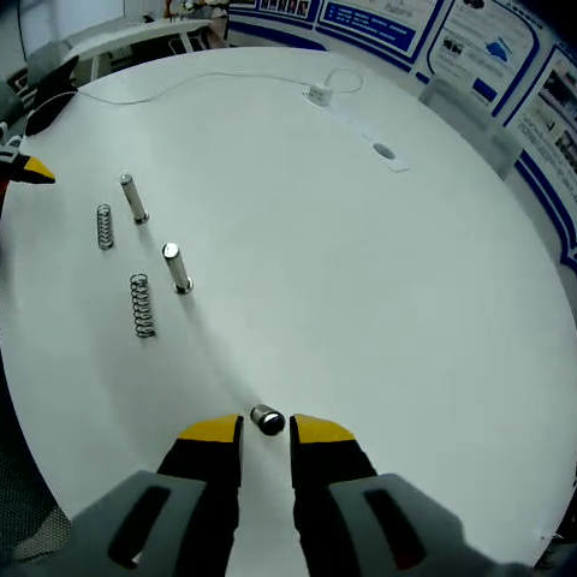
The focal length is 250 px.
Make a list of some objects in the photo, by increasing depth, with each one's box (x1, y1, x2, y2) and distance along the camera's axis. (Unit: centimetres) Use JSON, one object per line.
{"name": "metal cylinder", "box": [162, 243, 194, 295], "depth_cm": 15.7}
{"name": "metal coil spring", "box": [130, 273, 156, 339], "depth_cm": 20.5}
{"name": "metal cylinder", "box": [120, 172, 149, 225], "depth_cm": 22.0}
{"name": "metal coil spring", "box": [96, 204, 114, 250], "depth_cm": 22.3}
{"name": "white plug", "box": [307, 84, 333, 107], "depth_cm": 34.9}

